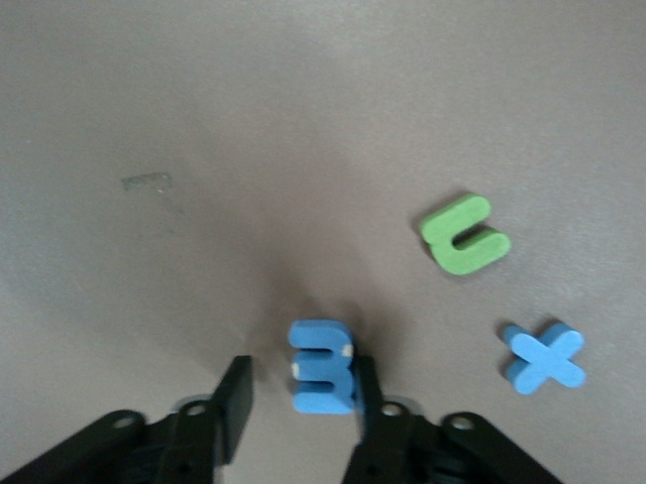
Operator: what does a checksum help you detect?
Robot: It helps detect whether data got corrupted or changed in storage or transit.
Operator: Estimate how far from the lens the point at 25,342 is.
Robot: That's 168 mm.
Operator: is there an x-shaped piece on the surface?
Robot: Yes, there's an x-shaped piece on the right side.
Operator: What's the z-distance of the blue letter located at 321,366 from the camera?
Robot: Close to 146 mm.
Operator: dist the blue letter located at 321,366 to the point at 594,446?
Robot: Close to 111 mm.
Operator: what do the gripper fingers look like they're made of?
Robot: They look like black plastic or dark-coated metal.
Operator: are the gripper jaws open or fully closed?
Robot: The jaws are open, with a gap between the fingertips.
